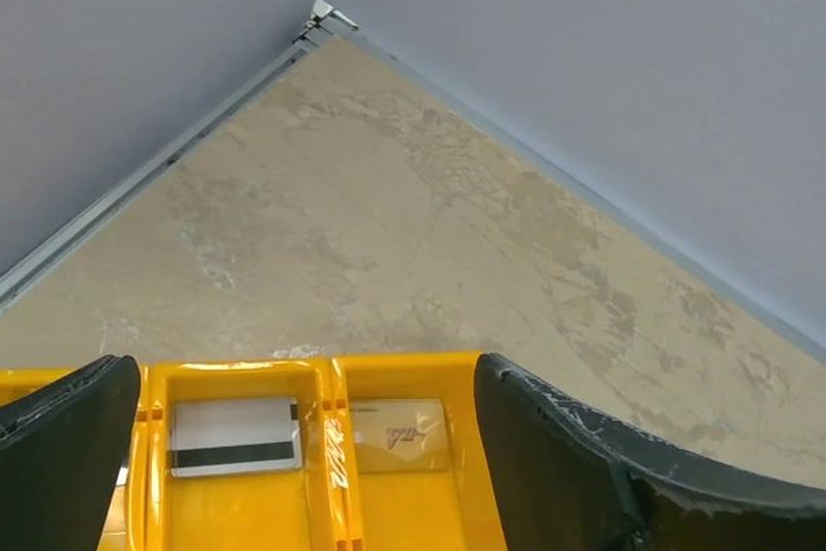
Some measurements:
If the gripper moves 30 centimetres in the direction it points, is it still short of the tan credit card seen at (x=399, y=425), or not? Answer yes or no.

No

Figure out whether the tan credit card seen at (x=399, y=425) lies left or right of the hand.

Right

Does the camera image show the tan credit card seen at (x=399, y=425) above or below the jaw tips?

Below

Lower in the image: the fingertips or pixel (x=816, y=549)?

Pixel (x=816, y=549)

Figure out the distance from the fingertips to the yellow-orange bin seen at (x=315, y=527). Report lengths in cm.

30.3 centimetres

